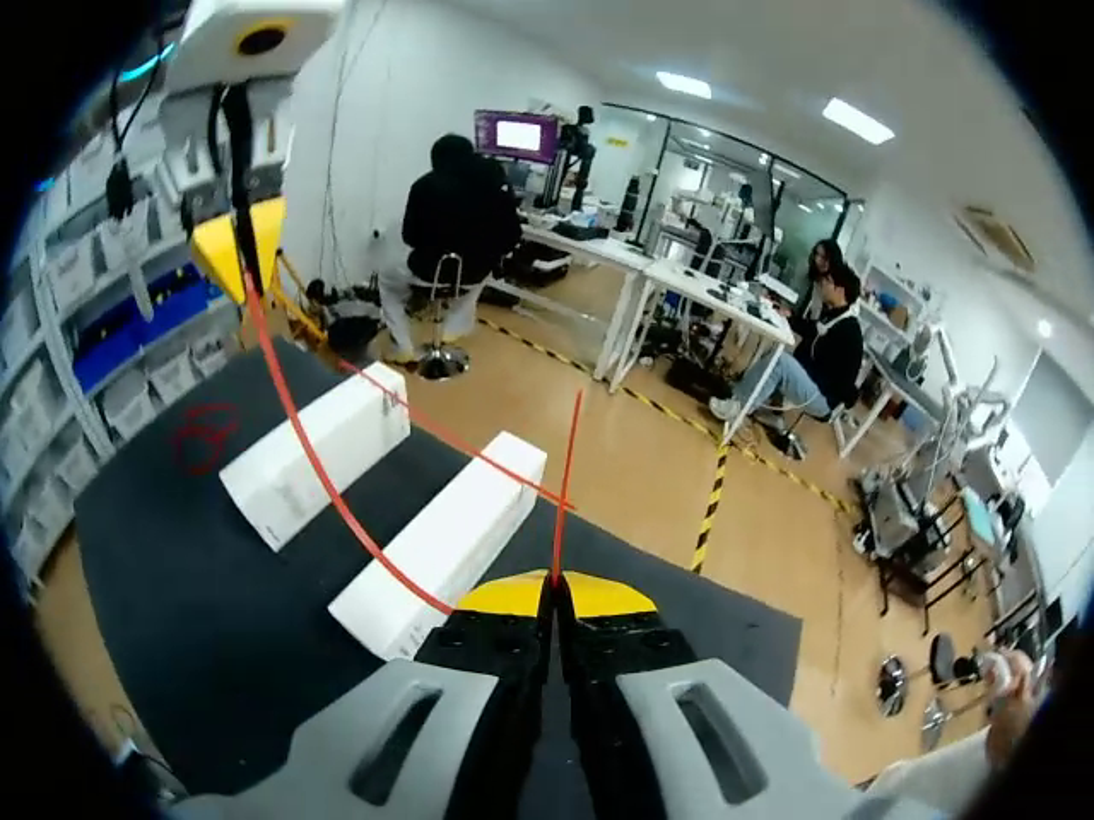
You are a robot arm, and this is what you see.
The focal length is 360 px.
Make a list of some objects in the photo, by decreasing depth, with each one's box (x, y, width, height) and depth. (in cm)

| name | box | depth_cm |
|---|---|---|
| stool | [417, 253, 53, 128] | 189.1 |
| computer monitor | [475, 111, 84, 53] | 177.9 |
| white desk | [607, 260, 188, 182] | 158.5 |
| white rectangular box | [328, 432, 219, 227] | 30.2 |
| white rectangular box | [219, 364, 191, 188] | 30.1 |

